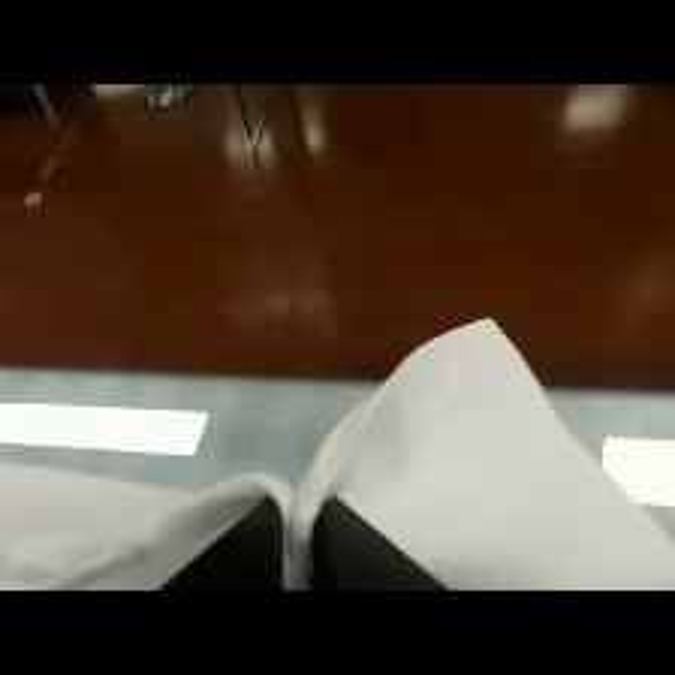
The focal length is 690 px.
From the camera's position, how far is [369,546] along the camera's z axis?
0.520ft
